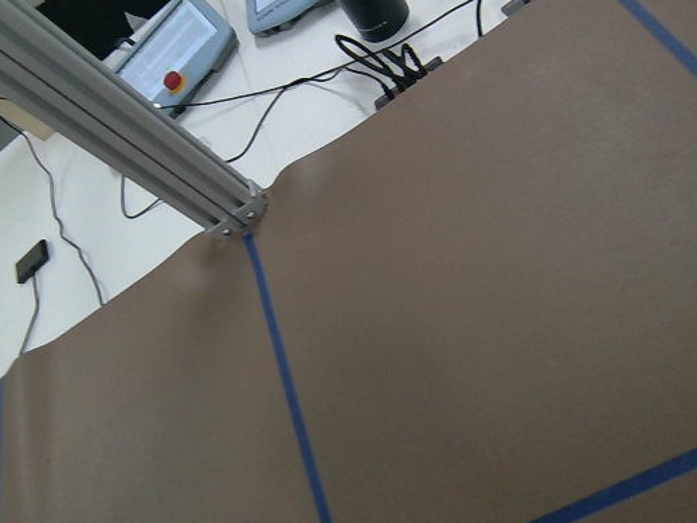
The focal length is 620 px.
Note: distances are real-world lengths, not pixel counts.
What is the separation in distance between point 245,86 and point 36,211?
0.482m

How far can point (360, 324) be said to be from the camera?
52.9cm

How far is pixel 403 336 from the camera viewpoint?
0.504 metres

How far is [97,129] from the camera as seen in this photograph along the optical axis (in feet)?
1.640

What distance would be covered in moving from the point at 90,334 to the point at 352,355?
0.359 m

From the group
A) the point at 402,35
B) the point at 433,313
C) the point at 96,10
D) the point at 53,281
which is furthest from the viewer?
the point at 96,10

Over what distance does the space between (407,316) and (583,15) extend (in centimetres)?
29.9

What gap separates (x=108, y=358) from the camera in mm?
677

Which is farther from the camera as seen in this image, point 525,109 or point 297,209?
point 297,209

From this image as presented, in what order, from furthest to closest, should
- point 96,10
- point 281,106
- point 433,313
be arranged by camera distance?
point 96,10 > point 281,106 > point 433,313

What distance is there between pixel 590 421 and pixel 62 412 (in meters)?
0.552

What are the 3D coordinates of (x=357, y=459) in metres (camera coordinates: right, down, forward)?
(0.007, 0.153, 0.482)

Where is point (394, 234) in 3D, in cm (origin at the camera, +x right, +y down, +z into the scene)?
(4.0, -2.4, 54.9)

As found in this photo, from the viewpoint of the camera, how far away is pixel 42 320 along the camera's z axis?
3.139 feet

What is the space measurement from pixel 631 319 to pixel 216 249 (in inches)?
16.02

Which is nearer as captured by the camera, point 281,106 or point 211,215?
point 211,215

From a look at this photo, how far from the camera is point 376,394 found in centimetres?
49.6

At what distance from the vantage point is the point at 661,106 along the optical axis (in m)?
0.472

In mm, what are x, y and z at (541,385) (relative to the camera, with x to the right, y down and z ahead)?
(133, 85, 436)

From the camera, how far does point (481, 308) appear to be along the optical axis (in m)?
0.480

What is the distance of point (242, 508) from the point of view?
0.516 metres

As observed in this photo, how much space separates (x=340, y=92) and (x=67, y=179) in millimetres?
575

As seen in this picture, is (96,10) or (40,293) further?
(96,10)
